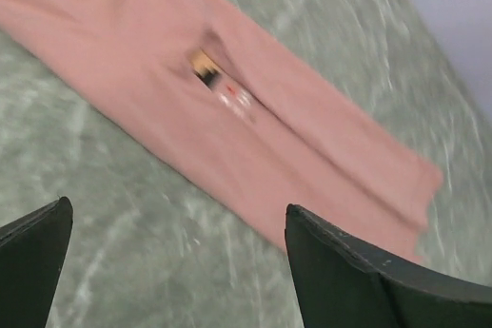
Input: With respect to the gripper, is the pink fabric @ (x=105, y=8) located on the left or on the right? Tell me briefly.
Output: Left, I think.
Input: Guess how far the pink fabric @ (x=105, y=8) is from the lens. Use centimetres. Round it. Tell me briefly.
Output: That's 44 cm.
